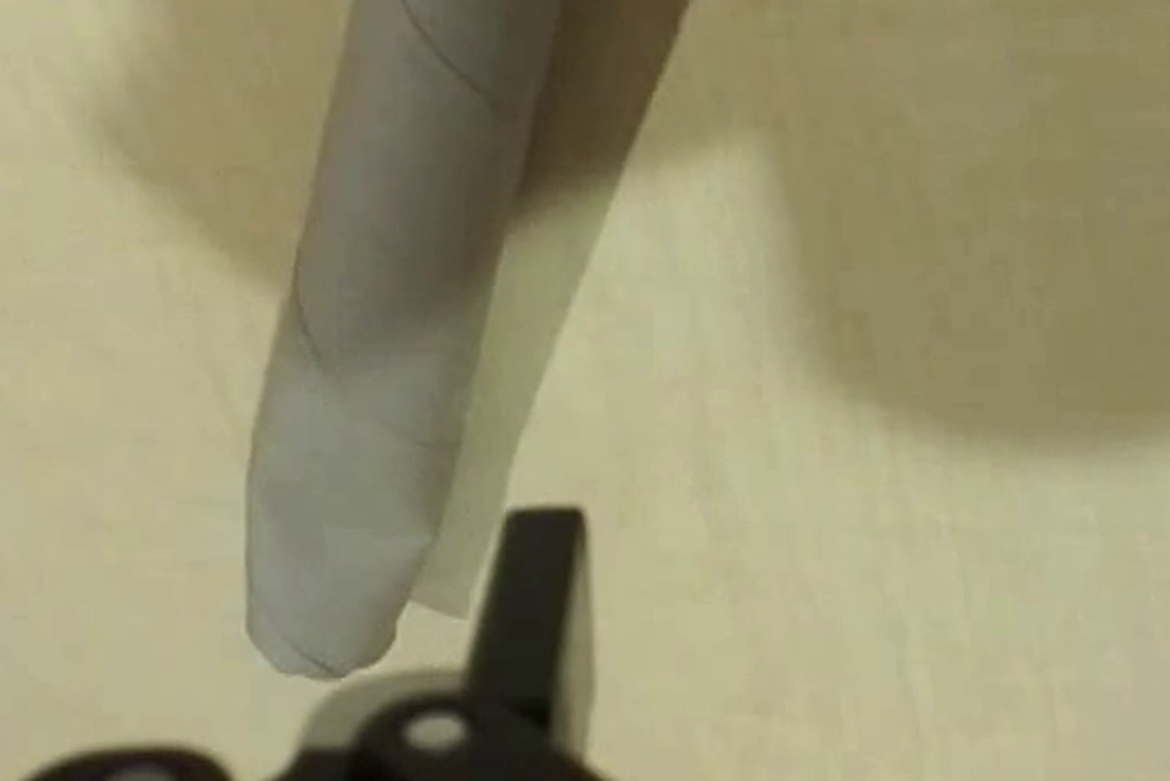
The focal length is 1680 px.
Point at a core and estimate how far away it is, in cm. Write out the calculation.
Pixel: (383, 287)
Edges: (305, 216), (497, 260)
Size in pixels = √((497 - 305)² + (260 - 216)²) = 197 px
Physical size ≈ 4.3 cm
Distance from the camera = focal length × physical size / size in pixels = 1680 × 4.3 / 197 = 36.7 cm
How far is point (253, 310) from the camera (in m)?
0.452
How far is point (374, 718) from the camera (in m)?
0.117
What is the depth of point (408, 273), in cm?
37.7
